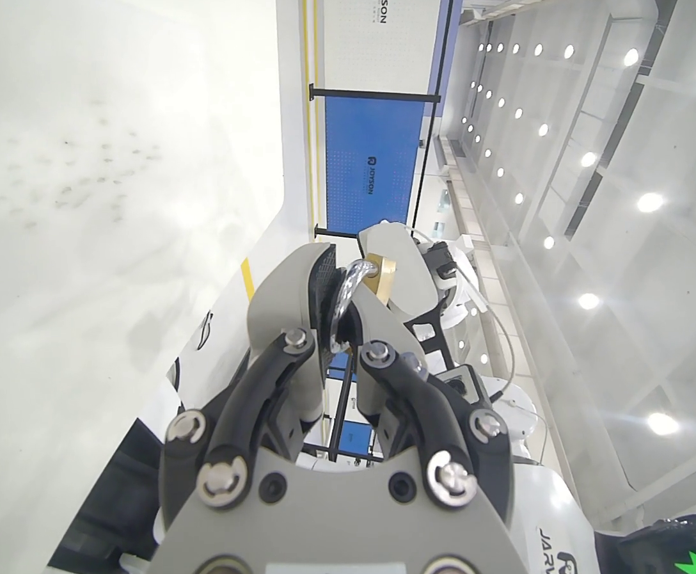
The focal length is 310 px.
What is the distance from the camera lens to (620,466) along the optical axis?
589.8 cm

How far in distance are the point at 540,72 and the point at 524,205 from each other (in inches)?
150.01

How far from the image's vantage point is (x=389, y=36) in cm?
241.3

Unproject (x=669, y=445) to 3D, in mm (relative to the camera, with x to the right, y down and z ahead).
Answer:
(5860, 2895, 5155)

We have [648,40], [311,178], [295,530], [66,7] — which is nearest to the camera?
[295,530]

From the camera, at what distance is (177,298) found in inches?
14.03

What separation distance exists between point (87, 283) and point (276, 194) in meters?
0.44

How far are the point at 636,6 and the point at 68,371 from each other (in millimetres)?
10606

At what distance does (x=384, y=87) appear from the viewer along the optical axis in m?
2.68

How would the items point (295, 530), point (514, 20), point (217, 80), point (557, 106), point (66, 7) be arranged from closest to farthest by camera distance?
point (295, 530) → point (66, 7) → point (217, 80) → point (557, 106) → point (514, 20)

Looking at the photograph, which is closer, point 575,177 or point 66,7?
point 66,7

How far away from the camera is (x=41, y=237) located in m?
0.19

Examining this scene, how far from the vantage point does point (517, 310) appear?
341.90 inches

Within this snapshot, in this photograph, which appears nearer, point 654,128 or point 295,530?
point 295,530

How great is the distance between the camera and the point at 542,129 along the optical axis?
8181mm

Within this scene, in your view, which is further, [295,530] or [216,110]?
[216,110]

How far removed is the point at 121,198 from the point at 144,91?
0.306ft

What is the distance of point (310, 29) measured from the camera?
2.49 metres

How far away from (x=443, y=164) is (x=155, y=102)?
36.653 ft

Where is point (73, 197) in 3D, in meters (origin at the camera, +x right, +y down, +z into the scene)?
(-0.193, -0.063, 0.203)

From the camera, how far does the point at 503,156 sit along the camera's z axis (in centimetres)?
953.5

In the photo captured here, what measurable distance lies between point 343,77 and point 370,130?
1.709 ft

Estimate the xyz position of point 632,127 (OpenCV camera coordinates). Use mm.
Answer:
(6186, -3456, 6121)
